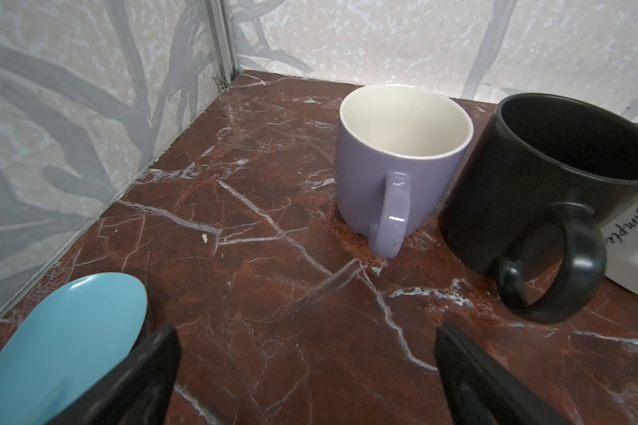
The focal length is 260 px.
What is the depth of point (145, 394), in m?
0.078
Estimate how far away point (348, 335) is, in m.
0.168
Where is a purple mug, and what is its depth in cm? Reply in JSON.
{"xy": [404, 130], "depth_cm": 22.1}
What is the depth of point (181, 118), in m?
0.395
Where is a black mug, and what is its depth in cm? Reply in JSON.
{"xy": [498, 228], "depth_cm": 16.7}
